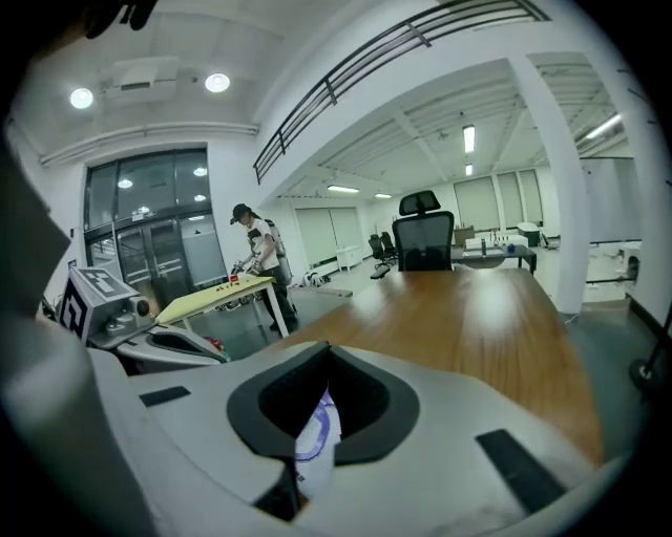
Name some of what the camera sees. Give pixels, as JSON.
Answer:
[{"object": "pack", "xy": [314, 439]}]

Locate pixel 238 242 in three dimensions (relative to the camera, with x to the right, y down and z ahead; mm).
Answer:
(-2450, -646, 3838)

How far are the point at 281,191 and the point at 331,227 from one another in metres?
2.770

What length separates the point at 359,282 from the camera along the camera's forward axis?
13.354ft

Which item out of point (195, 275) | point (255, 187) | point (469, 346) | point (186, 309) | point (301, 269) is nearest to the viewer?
point (469, 346)

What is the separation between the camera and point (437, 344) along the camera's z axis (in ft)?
0.794

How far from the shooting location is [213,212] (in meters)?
3.363

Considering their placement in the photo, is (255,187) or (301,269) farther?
(301,269)

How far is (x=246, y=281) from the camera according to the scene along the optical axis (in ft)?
4.921

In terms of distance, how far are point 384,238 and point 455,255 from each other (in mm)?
3944

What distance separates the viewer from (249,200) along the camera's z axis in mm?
3898

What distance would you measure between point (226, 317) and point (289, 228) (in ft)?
9.983

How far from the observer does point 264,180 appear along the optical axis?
10.978ft

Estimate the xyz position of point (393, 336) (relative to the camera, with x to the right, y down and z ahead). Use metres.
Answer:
(0.131, 0.146, 0.309)

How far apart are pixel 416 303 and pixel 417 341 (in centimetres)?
17.0

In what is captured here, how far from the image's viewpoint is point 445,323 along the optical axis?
288 millimetres

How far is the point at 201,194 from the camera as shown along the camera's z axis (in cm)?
324.9

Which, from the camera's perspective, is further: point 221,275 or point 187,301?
point 221,275
